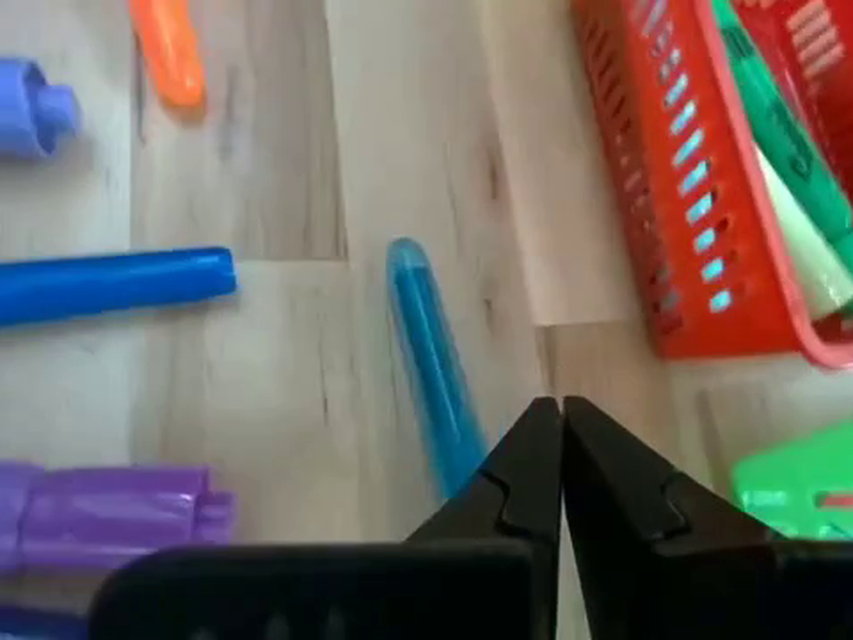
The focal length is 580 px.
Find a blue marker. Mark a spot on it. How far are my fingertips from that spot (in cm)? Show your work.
Where the fingertips would meet: pixel (567, 416), depth ≈ 10.9 cm
Blue marker: pixel (446, 411), depth ≈ 12.6 cm
Ahead = object depth - fingertip depth = 12.6 - 10.9 = 1.7 cm
Right of the fingertips ≈ -2.5 cm
Down from the fingertips ≈ 0.2 cm
Straight-line distance = sqrt(ahead^2 + right^2 + down^2) = sqrt(1.7^2 + (-2.5)^2 + 0.2^2) = 3.0 cm
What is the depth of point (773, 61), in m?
0.211
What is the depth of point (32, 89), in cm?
11.0
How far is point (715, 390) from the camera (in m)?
0.163
